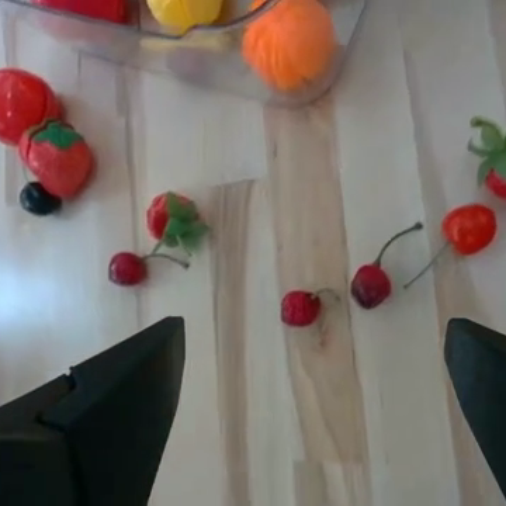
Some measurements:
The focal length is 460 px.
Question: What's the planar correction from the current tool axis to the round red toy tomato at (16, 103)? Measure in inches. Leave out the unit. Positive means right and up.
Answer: -7, 2

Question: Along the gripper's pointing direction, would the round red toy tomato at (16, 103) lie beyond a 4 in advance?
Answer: Yes.

